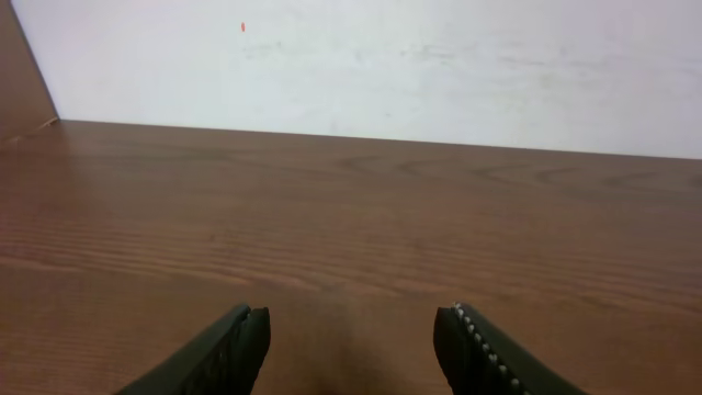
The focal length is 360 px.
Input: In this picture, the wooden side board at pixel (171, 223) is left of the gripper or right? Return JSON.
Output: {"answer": "left"}
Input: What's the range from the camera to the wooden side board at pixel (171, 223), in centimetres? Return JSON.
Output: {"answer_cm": 39.9}
